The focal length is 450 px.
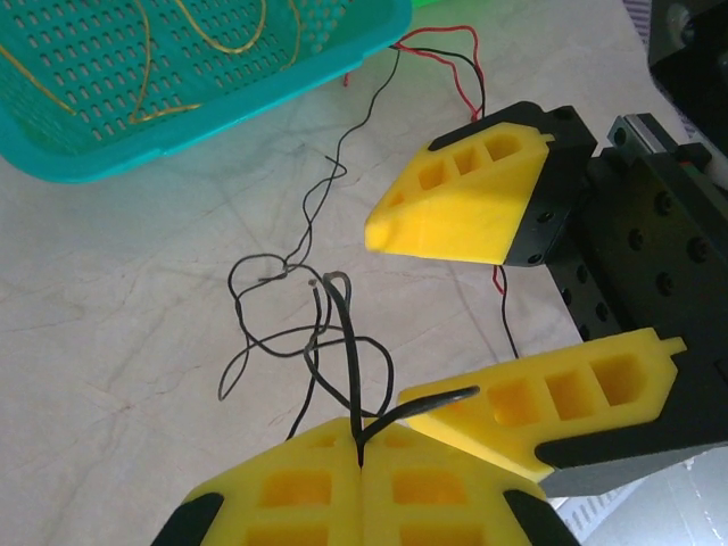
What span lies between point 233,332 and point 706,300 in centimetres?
28.3

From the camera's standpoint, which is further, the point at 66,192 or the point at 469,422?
the point at 66,192

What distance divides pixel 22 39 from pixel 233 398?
0.287m

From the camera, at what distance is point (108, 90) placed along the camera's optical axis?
0.318m

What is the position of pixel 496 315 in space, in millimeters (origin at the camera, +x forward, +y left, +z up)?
(411, -128, -38)

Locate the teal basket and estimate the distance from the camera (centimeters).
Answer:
[228,114], 24.4 centimeters

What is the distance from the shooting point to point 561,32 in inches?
19.92

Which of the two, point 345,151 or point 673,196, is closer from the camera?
point 673,196

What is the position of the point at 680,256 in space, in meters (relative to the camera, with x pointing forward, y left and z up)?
(0.116, -0.085, 0.005)

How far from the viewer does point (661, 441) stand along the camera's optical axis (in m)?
0.090

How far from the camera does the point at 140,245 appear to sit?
0.314 m

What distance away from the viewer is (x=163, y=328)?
1.021ft

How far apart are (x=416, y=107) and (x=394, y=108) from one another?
0.080 feet

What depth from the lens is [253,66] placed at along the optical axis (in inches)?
14.13

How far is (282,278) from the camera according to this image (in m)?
0.347

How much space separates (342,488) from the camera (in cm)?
6.5

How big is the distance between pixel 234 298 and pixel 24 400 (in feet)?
0.471

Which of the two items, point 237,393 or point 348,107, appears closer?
point 237,393

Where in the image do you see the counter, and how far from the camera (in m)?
(114, 341), 0.299 m
